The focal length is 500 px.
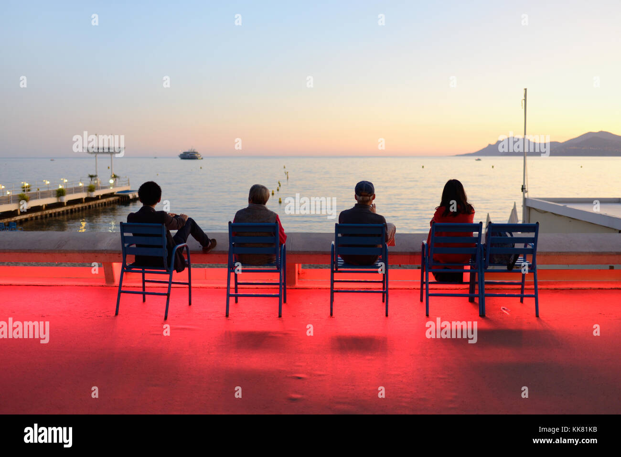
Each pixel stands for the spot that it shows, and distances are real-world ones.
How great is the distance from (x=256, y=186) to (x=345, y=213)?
97 centimetres

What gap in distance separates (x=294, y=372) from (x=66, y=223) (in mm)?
61575

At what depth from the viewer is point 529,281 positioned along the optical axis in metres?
5.85

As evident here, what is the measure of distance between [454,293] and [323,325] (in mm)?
1591

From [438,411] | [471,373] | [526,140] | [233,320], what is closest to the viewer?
[438,411]

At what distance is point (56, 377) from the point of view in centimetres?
342

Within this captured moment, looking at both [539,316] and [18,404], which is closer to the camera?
[18,404]

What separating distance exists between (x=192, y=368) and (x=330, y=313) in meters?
1.73

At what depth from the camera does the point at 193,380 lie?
3.37 m

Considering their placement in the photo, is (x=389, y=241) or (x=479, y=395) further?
(x=389, y=241)

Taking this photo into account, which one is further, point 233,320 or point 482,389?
point 233,320

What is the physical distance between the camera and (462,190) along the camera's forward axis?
489cm

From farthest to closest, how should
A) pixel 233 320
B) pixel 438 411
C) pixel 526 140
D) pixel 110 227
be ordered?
pixel 110 227
pixel 526 140
pixel 233 320
pixel 438 411

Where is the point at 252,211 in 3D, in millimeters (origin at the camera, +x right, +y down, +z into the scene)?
(-598, -172, 5141)

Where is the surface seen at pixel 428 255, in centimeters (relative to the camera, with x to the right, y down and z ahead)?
(118, 27, 499)

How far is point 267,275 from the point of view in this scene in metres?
6.01

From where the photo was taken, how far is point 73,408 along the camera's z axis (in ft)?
9.72

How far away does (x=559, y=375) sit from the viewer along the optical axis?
344cm

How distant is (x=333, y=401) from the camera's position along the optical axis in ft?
10.0

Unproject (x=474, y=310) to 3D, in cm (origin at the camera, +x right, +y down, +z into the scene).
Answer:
(168, 85, 513)

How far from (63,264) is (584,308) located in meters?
37.7

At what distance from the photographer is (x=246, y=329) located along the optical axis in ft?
14.8

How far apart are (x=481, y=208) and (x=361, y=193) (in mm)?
72327
